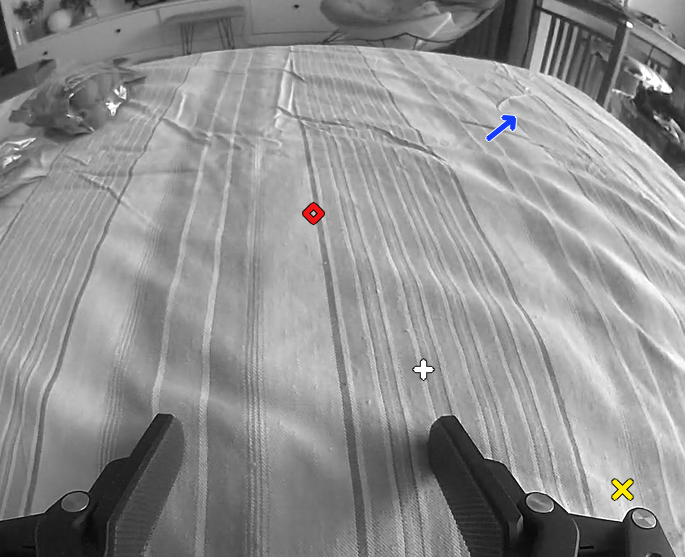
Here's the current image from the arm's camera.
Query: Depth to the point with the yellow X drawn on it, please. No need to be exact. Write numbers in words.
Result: ten centimetres
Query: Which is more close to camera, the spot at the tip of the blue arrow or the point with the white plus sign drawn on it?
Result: the point with the white plus sign drawn on it
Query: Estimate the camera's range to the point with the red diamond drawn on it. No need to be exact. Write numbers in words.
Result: nineteen centimetres
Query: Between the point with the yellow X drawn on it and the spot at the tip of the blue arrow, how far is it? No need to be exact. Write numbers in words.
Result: thirty-one centimetres
